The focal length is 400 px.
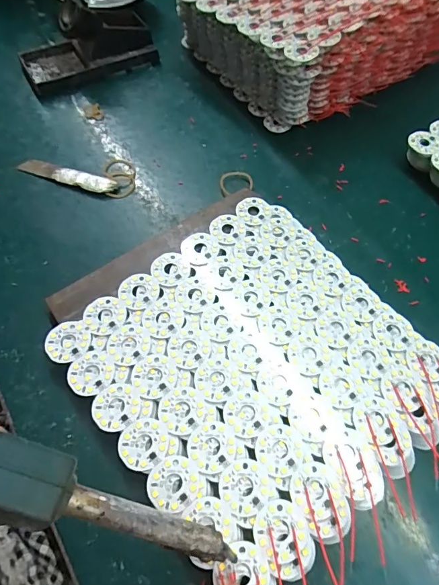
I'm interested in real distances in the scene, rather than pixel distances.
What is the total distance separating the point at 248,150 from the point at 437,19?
265 mm

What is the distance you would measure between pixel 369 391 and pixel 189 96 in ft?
1.219

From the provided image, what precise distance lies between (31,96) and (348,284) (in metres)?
0.396

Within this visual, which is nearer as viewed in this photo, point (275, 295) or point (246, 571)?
point (246, 571)

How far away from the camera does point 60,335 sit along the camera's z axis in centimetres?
30.0

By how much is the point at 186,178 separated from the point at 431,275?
0.248 meters

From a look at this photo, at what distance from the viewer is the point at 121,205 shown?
0.381 metres

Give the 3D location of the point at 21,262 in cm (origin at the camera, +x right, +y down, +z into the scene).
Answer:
(-16.9, -2.6, 35.0)

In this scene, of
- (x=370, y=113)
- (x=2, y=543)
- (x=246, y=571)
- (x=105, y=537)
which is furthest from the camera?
(x=370, y=113)

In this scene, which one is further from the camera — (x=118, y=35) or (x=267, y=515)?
(x=118, y=35)

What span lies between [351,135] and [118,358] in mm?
331

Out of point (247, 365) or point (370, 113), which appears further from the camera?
point (370, 113)

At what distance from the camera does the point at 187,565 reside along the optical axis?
252mm

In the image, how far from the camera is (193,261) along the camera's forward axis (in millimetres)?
330

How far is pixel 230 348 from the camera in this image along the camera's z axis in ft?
0.965

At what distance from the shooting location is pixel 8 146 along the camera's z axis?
0.411m

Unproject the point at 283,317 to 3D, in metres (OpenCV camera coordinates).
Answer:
(0.050, 0.019, 0.306)

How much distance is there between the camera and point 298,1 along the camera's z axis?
382 mm

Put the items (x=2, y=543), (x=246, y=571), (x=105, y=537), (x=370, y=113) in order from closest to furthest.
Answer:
(x=246, y=571), (x=105, y=537), (x=2, y=543), (x=370, y=113)

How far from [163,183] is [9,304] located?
17.4 centimetres

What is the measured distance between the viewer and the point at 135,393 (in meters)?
0.280

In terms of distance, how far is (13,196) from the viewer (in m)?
0.383

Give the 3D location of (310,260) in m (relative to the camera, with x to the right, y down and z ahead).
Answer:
(0.077, -0.027, 0.328)
